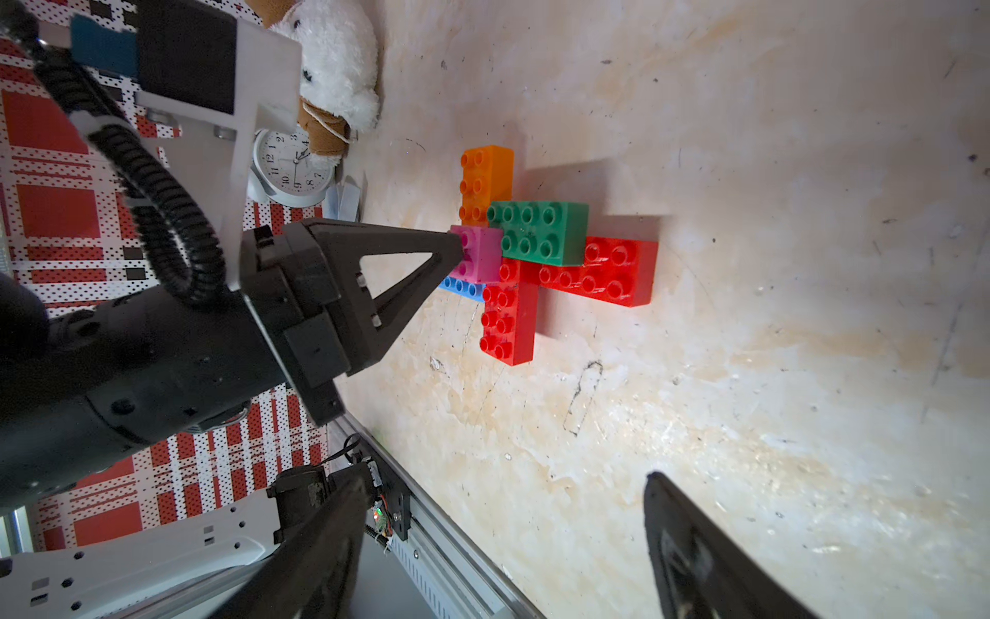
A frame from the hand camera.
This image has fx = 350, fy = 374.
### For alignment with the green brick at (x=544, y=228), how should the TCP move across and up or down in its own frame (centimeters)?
2.4 cm right; 3.8 cm up

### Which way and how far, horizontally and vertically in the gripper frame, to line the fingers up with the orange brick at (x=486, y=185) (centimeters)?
0.9 cm left; 5.2 cm up

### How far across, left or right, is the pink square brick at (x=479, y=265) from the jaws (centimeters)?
1.2 cm left

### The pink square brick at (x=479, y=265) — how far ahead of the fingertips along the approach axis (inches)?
roughly 5.3 in

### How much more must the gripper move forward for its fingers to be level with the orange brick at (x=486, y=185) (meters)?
roughly 0.170 m

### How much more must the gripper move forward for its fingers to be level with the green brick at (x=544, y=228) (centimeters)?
roughly 12.5 cm

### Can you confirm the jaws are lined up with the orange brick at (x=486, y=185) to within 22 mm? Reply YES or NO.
NO

